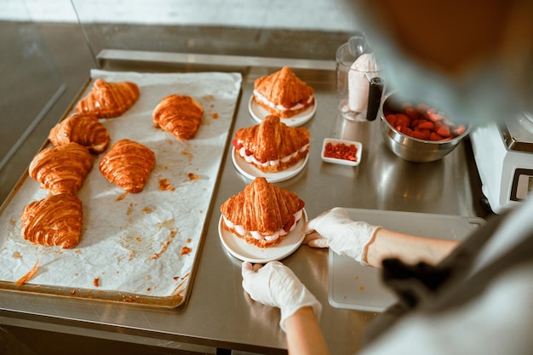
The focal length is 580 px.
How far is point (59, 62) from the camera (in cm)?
159.4
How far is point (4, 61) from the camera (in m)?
1.478
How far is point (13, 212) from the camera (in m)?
1.193
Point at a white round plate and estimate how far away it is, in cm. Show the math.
Location: (261, 253)
Opposite edges: (224, 247), (302, 241)
Size in pixels = sqrt((302 - 224)^2 + (247 - 241)^2) = 78 px
True size: about 14.8 cm
Distance from the camera = focal length * true size / size in pixels = 580 * 14.8 / 78 = 110.1 cm
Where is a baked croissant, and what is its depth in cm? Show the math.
Location: (262, 213)
Opposite edges: (222, 216), (302, 209)
Size in pixels = sqrt((302 - 222)^2 + (216 - 209)^2) = 80 px
True size: about 14.9 cm
Distance from the camera = focal length * true size / size in pixels = 580 * 14.9 / 80 = 108.0 cm
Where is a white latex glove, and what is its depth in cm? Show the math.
Location: (277, 289)
Opposite edges: (242, 268), (320, 313)
Size in pixels = sqrt((320 - 242)^2 + (313 - 268)^2) = 90 px
True size: about 15.3 cm
Distance from the camera = focal length * true size / size in pixels = 580 * 15.3 / 90 = 98.6 cm
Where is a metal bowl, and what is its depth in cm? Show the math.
Location: (415, 144)
Opposite edges: (381, 128), (449, 153)
Size in pixels = sqrt((449 - 381)^2 + (153 - 128)^2) = 72 px
True size: about 14.9 cm
Distance from the camera = focal length * true size / size in pixels = 580 * 14.9 / 72 = 120.0 cm
